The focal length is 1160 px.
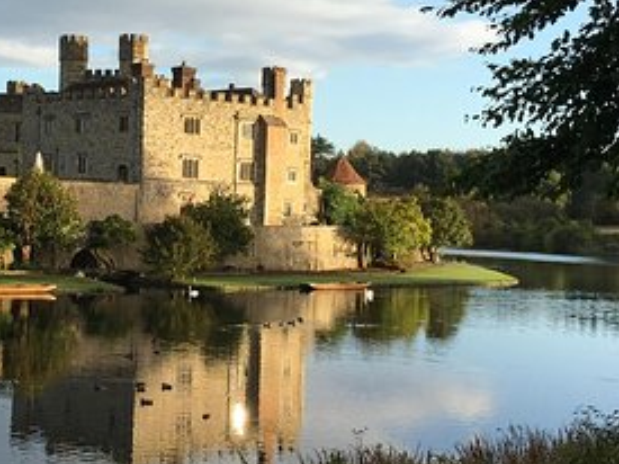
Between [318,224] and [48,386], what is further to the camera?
[318,224]

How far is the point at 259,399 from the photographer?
26.2 m

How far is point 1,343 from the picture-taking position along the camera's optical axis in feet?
108

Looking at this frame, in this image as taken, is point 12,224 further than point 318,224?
No

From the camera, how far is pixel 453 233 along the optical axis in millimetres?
81958

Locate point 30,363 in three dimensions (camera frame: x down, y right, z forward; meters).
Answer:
(3.40, -7.14, 29.19)

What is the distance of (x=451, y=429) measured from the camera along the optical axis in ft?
78.3

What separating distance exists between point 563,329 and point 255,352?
1555 cm

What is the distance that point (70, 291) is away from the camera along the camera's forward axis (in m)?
49.3

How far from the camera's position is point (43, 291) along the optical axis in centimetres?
4791

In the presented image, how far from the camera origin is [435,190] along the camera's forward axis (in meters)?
11.6

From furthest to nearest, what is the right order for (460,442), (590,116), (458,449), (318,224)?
(318,224), (460,442), (458,449), (590,116)

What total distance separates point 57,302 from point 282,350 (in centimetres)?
1391

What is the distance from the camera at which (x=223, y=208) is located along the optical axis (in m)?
62.1

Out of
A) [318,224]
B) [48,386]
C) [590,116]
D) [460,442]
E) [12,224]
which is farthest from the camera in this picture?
[318,224]

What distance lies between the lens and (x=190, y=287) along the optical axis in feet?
178

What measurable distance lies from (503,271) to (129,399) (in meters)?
56.9

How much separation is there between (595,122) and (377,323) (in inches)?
1399

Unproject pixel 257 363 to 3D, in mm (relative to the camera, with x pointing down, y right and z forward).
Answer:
(3558, -1426, 31595)

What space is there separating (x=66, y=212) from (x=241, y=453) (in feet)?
128

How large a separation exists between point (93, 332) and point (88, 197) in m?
25.8

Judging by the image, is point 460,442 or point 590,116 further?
point 460,442

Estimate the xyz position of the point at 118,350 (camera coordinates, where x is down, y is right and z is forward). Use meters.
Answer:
(3.36, -5.41, 32.52)
